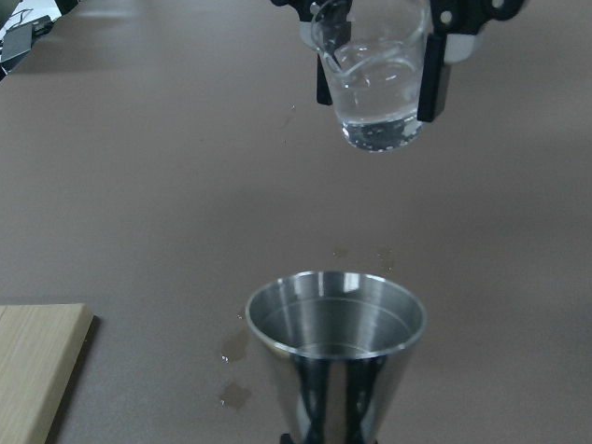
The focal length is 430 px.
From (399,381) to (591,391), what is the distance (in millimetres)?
220

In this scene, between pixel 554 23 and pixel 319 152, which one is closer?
pixel 319 152

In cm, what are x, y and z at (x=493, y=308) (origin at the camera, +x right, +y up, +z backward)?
(14.1, -6.2, -30.9)

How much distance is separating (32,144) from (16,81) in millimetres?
193

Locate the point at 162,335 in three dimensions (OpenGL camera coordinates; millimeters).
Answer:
(-99, -84, -320)

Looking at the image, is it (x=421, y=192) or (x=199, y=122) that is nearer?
(x=421, y=192)

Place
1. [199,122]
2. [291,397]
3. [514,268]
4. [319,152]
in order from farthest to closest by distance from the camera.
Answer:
[199,122] > [319,152] > [514,268] > [291,397]

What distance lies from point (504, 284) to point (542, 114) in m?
0.24

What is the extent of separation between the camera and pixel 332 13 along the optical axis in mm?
185

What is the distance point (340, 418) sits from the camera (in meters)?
0.11

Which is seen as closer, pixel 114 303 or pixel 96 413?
pixel 96 413

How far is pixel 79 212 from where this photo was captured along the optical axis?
42.4 centimetres

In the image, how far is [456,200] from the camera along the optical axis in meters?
0.39

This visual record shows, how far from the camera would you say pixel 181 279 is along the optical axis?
0.35 m

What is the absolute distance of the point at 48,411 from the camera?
0.28m

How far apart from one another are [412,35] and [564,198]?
0.907ft

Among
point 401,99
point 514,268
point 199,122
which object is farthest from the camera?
point 199,122

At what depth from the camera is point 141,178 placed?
1.477ft

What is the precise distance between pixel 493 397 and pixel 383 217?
16.6 cm

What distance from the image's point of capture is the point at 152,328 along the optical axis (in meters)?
0.33

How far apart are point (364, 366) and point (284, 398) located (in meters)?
0.03

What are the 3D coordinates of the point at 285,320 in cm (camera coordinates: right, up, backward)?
(-0.3, -3.1, -13.5)

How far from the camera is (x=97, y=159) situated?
1.584ft
